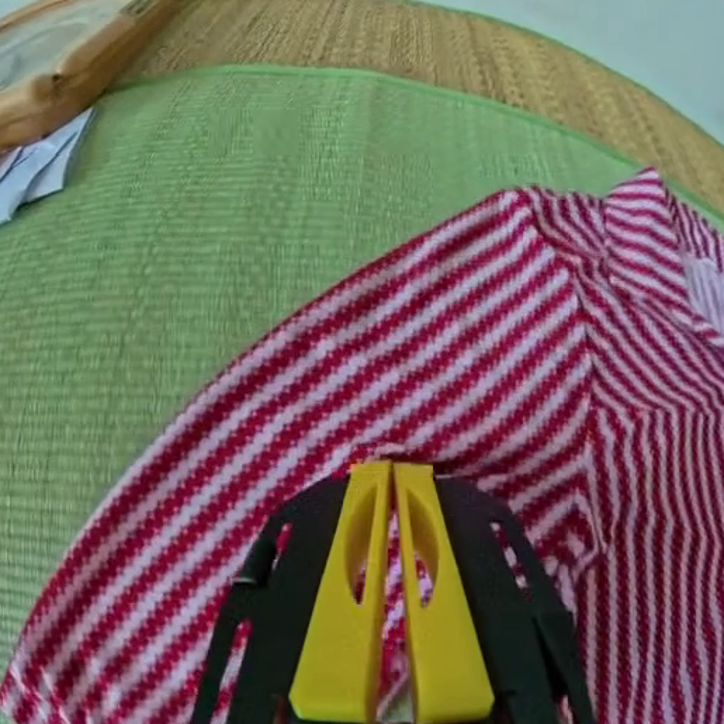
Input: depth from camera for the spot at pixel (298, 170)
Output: approximately 26.3 cm
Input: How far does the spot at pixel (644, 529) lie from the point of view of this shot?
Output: approximately 19.0 cm
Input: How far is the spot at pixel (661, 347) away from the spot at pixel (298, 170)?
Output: approximately 28.8 cm
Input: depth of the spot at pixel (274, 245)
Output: approximately 23.7 cm
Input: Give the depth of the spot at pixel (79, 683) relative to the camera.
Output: approximately 12.5 cm
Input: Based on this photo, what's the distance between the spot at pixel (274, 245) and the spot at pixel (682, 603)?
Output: approximately 35.3 cm
